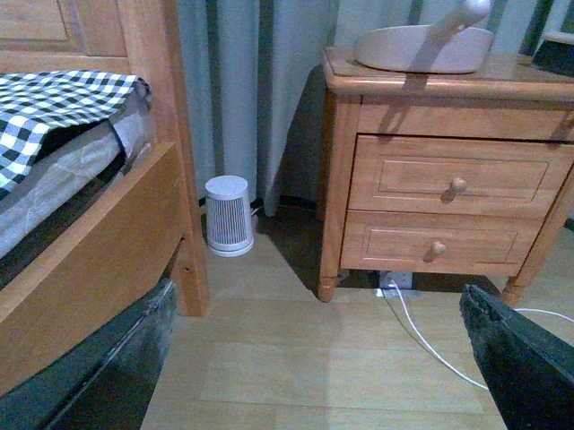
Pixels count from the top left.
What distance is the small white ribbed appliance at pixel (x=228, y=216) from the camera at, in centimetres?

That's 94.5 cm.

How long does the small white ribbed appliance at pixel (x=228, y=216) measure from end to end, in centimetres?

About 22.6 cm.

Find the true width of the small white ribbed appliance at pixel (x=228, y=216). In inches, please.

That'd be about 4.9 in.

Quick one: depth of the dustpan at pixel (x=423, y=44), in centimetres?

The depth is 55.7 cm.

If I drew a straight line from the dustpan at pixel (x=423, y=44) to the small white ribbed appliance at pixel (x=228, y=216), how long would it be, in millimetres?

598 mm

